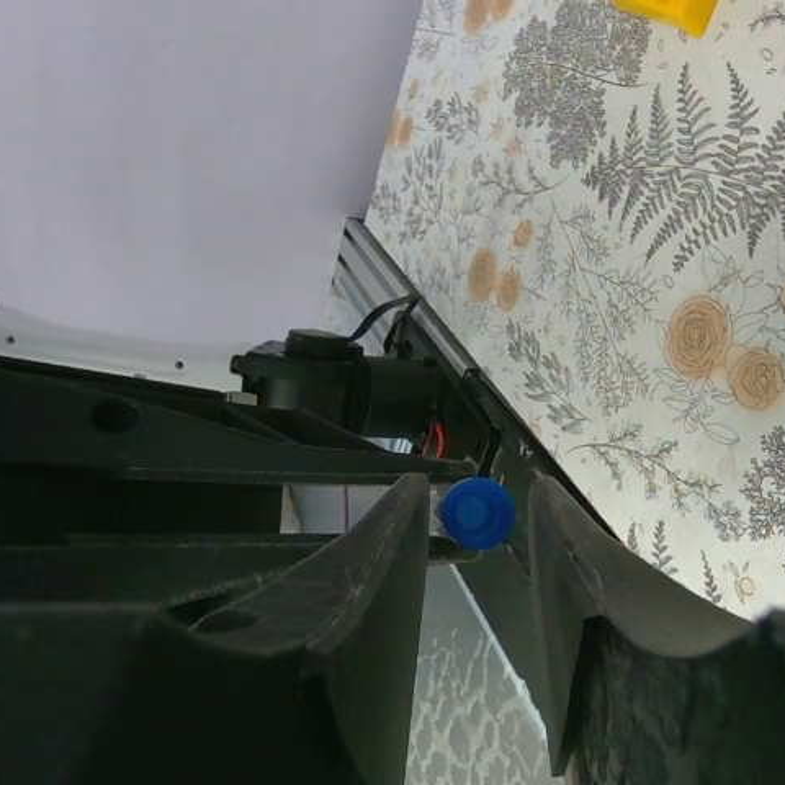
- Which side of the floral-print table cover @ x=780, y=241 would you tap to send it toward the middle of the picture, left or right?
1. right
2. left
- 1
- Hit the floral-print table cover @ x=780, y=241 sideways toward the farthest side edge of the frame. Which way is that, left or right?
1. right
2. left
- 2
